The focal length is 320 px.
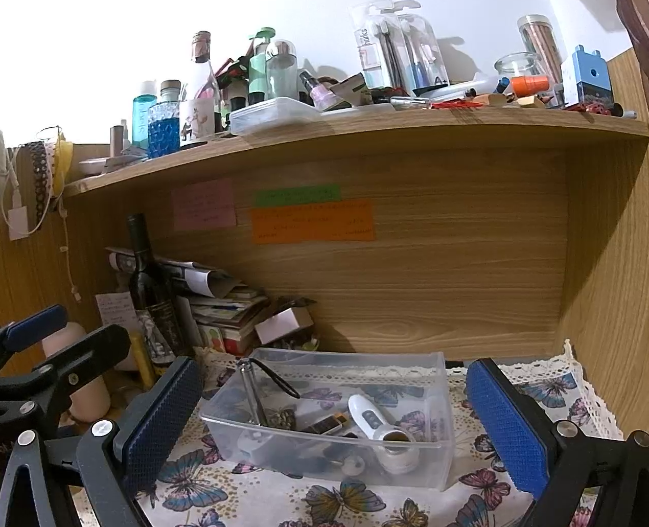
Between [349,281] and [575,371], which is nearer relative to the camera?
[575,371]

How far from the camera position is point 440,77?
1.213 ft

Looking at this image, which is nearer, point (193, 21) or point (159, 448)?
point (159, 448)

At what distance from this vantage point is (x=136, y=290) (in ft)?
1.314

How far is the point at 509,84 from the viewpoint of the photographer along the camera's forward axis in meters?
0.220

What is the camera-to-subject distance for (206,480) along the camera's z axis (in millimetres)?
273

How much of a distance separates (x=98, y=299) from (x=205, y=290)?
0.213m

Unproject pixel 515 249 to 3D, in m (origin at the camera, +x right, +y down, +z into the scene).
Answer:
(0.294, -0.024, 0.424)

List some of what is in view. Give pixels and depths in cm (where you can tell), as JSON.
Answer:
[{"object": "black strap", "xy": [277, 379], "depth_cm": 34.5}, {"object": "clear plastic bin", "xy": [436, 462]}, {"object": "top shelf", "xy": [393, 130], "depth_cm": 24.6}, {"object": "dark wine bottle", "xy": [155, 294], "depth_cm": 40.4}]

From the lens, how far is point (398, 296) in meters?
0.497

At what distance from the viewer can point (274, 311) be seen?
0.489 metres

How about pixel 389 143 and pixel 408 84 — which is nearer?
pixel 389 143

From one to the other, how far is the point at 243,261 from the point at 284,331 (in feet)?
0.520

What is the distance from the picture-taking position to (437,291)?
1.565ft

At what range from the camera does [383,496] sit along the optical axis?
0.804 feet

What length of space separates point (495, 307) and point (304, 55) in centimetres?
52.6

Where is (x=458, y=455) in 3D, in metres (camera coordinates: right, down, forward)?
(0.147, 0.211, 0.280)

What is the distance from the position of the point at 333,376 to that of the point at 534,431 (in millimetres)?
427
